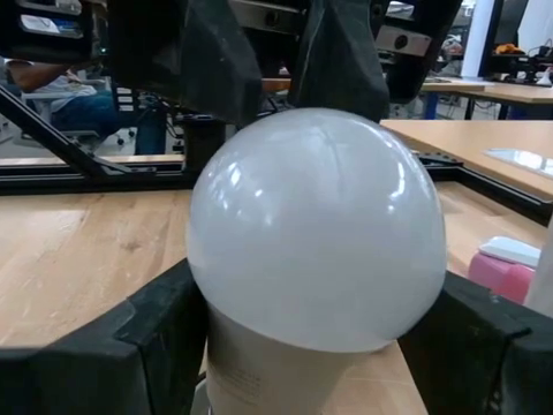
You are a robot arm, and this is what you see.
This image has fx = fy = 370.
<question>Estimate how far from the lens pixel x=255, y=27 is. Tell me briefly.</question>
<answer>14.3 cm.</answer>
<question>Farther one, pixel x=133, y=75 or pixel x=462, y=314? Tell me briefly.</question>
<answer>Pixel x=133, y=75 is deeper.</answer>
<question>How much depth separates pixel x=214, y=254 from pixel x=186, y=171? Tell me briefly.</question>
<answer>40.8 cm more distance.</answer>
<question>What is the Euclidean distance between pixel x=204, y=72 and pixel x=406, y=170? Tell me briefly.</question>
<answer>Estimated: 5.4 cm.</answer>
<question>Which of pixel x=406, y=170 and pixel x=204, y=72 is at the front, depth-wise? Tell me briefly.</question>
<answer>Pixel x=406, y=170 is the nearer one.</answer>
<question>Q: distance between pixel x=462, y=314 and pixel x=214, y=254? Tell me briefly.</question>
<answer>About 4.7 cm, straight-line.</answer>
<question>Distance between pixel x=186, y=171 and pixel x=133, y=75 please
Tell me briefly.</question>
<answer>It comes to 35.6 cm.</answer>
